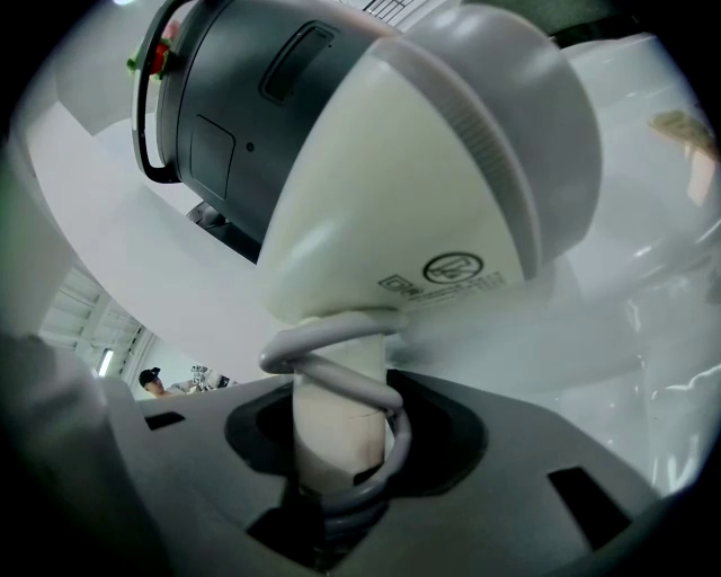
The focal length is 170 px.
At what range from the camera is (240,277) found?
0.339m

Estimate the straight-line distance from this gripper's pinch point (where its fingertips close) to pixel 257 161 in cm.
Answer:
34.1

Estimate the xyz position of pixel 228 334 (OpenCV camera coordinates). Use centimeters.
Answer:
(-27.2, 10.0, 29.2)

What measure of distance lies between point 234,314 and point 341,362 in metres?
0.354

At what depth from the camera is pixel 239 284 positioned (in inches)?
13.18

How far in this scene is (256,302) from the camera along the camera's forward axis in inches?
13.76

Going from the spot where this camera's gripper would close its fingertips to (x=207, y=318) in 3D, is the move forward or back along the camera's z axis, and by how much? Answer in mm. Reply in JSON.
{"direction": "forward", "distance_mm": 167}

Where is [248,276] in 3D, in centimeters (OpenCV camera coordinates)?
(-25.7, -2.0, 35.1)

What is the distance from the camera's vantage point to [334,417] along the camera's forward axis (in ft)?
0.215

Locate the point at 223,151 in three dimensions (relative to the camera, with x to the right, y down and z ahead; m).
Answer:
(-0.250, -0.245, 0.212)

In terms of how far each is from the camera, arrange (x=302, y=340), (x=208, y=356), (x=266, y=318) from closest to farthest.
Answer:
(x=302, y=340), (x=208, y=356), (x=266, y=318)

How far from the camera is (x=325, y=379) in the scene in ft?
0.217

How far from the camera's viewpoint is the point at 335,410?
0.217 feet

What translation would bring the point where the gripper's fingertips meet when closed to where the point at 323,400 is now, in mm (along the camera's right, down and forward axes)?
(-9, -1, -39)

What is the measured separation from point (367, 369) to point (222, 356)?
35.7 cm

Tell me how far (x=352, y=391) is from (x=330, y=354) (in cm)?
1.9

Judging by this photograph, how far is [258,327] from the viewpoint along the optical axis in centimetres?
33.8

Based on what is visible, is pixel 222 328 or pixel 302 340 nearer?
pixel 302 340

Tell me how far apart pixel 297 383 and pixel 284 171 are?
0.310 m

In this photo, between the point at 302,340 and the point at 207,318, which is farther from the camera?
the point at 207,318

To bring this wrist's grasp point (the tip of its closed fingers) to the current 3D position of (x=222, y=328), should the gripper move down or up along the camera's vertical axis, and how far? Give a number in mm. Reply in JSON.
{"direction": "down", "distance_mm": 35}

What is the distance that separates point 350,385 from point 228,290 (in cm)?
37.7

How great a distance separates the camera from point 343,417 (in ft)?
0.215

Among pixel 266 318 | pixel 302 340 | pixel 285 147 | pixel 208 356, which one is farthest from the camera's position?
pixel 266 318

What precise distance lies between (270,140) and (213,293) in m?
0.312

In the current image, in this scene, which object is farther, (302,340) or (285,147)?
(285,147)

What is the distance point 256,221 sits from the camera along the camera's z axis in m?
0.336
